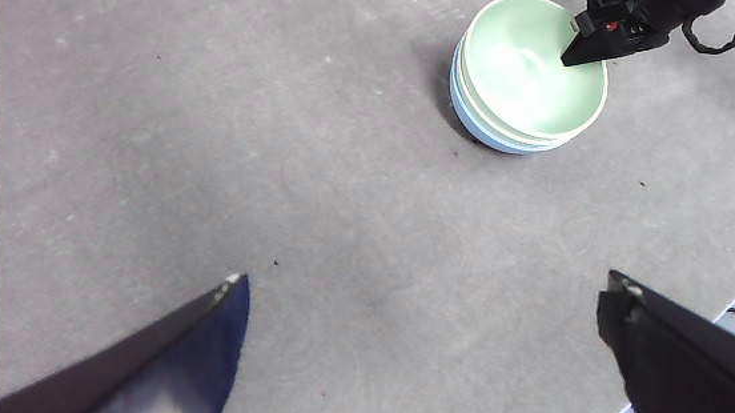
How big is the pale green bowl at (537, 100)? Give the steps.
Actual span ~ 14.7 cm
Edges: (483, 8), (572, 136)
Apparent span = sqrt((572 - 483)**2 + (136 - 8)**2) = 156 px
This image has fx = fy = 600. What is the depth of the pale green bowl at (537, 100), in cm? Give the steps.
Distance from the camera = focal length * actual span / apparent span = 600 * 14.7 / 156 = 56.5 cm
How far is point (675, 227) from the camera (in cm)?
57.9
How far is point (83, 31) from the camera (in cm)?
58.8
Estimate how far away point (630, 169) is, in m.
0.60
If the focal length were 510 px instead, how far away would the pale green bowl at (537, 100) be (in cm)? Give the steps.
Distance from the camera = focal length * actual span / apparent span = 510 * 14.7 / 156 = 48.1 cm
